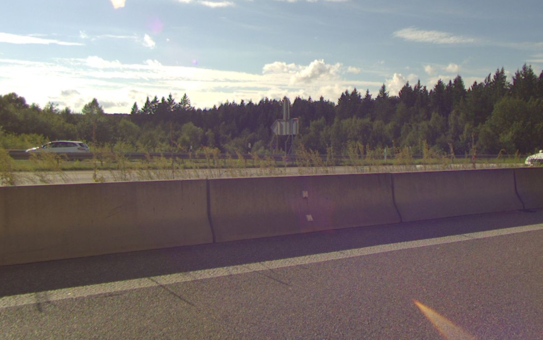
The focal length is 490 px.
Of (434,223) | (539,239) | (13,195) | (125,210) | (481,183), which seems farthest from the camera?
(481,183)

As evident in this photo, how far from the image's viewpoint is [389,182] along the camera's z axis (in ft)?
28.3

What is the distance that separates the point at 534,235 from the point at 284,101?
25.1m

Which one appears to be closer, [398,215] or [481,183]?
[398,215]

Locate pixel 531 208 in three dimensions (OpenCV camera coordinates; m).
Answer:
(5.16, 0.72, 9.98)

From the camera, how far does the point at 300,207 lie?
760cm

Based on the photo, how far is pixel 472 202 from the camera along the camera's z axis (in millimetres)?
9630

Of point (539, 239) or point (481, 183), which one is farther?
point (481, 183)

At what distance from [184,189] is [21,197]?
1991mm

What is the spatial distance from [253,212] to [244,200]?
0.68ft

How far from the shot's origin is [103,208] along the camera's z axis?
19.8ft

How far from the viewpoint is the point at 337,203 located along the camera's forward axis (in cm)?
797

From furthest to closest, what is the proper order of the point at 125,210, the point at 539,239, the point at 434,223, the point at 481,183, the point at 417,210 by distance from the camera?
the point at 481,183 > the point at 417,210 > the point at 434,223 > the point at 539,239 > the point at 125,210

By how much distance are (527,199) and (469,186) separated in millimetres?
1733

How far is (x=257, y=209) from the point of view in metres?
7.22

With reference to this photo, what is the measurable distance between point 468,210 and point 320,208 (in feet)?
11.1

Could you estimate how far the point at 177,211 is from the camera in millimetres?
6559

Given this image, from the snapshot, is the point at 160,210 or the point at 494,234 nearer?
the point at 160,210

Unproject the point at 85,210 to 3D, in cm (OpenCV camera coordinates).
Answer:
(-225, 46, 590)

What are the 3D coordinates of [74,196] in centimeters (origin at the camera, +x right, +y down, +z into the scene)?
(-236, 30, 586)

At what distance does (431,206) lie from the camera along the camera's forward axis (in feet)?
29.6

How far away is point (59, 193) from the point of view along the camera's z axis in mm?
5798

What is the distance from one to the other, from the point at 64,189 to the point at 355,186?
4547 mm
